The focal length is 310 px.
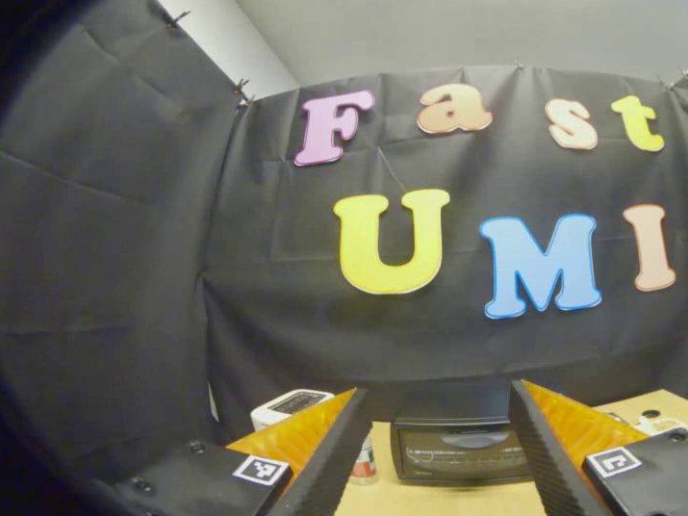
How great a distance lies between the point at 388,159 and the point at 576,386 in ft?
3.464

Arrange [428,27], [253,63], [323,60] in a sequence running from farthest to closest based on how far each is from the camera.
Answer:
[323,60] > [253,63] > [428,27]

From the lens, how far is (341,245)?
38.00 inches

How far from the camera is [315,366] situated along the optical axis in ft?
3.017

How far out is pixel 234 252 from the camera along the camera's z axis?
1.086 metres

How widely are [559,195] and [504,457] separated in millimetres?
861

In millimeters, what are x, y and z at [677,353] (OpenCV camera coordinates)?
(1054, 395, 507)

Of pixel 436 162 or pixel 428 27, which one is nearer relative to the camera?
pixel 436 162

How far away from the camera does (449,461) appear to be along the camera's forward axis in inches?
16.40

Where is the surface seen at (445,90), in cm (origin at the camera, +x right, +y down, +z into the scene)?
(36.0, -77.3, 102.3)

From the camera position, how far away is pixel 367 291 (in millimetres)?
897

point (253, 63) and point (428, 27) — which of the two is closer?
point (428, 27)

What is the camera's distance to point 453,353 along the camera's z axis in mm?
798

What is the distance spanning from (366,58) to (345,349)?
8.718ft

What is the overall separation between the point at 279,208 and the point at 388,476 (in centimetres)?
99.3

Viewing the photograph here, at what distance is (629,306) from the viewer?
0.620 metres

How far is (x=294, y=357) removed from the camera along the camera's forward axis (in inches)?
37.18
